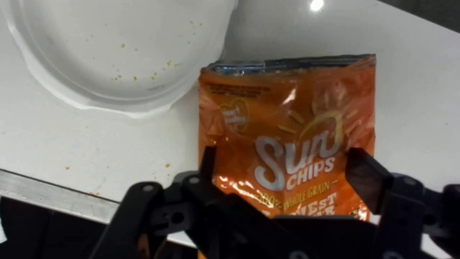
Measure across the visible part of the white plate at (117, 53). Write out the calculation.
Physical span ≈ 12.1 cm
Edges: (24, 58), (216, 58)
Span in pixels = 216 - 24 = 192 px
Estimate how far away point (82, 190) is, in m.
0.19
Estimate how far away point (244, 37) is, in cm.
19.1
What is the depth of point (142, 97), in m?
0.18
